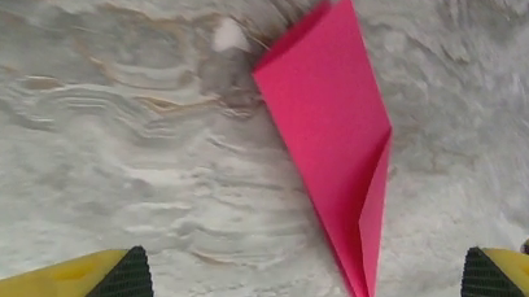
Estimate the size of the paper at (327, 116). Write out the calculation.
Real span: about 16.9 cm
Endpoints: (298, 22), (376, 275)
Apparent span = sqrt((376 - 298)^2 + (275 - 22)^2) = 265 px
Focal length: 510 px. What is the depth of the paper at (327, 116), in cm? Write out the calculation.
Depth = focal length * real span / apparent span = 510 * 16.9 / 265 = 32.5 cm
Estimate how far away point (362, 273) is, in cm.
30.6
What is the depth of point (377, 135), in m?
0.328
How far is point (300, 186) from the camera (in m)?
0.292
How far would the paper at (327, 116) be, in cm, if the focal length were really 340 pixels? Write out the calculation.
Depth = focal length * real span / apparent span = 340 * 16.9 / 265 = 21.7 cm
